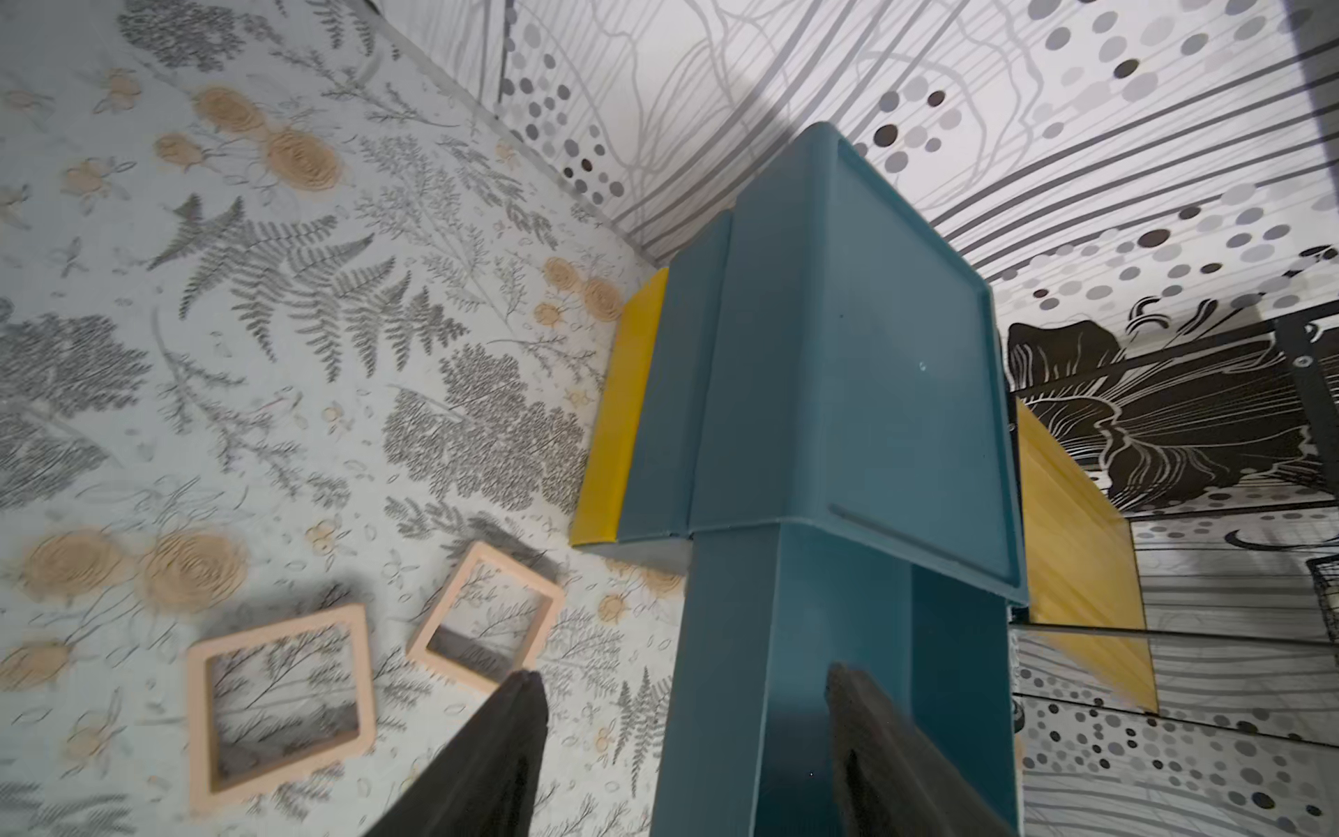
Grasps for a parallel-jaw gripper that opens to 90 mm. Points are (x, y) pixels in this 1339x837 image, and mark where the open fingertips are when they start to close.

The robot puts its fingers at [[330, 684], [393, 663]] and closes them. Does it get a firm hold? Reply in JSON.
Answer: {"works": true}

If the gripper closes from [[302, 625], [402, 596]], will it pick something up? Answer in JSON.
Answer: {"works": false, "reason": "finger_hits_object"}

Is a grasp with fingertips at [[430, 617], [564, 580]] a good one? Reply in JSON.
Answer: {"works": false, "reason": "finger_hits_object"}

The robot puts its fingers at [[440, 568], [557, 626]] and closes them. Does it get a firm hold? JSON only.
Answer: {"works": true}

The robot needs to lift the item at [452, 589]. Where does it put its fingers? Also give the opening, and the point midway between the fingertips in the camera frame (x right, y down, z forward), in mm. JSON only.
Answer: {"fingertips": [[425, 589], [548, 649]], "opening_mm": 90, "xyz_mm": [-123, 123, 306]}

